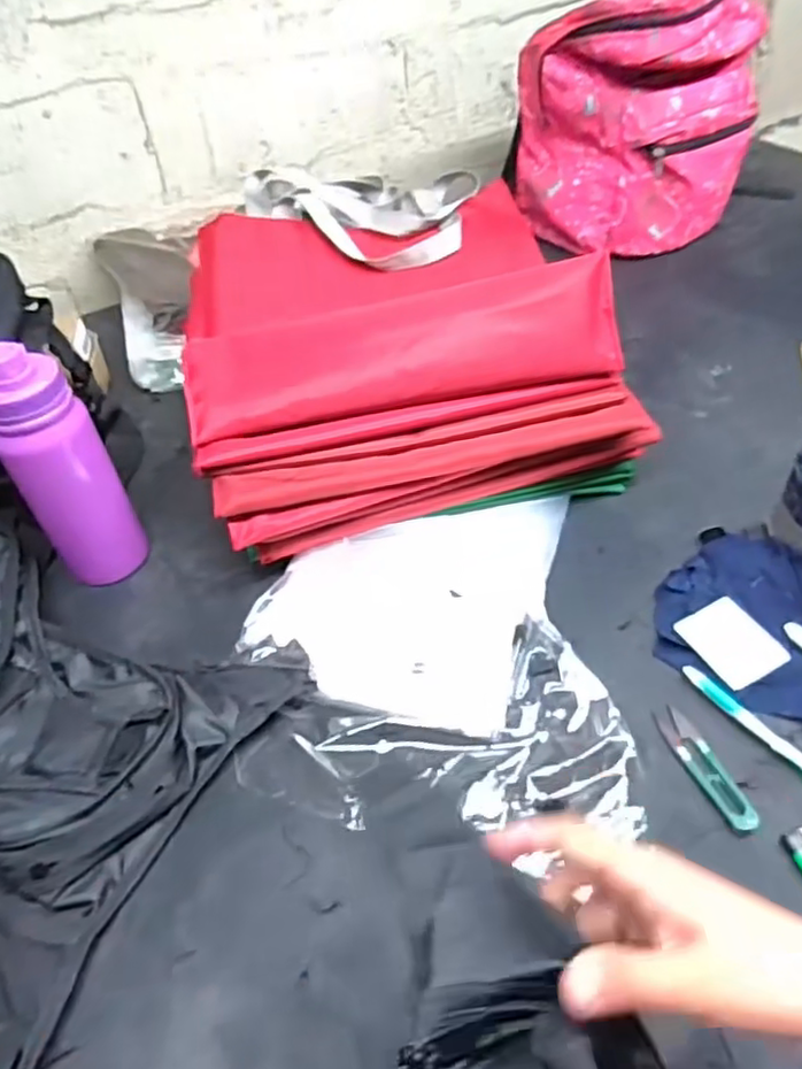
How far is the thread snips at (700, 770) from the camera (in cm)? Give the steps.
Opposite edges: (662, 711), (752, 833)
Real size ≈ 10.8 cm
Size in the image = √((752 - 662)² + (833 - 711)²) = 152 px
Focal length ≈ 720 px
Depth = focal length × real size / size in the image = 720 × 10.8 / 152 = 51.2 cm
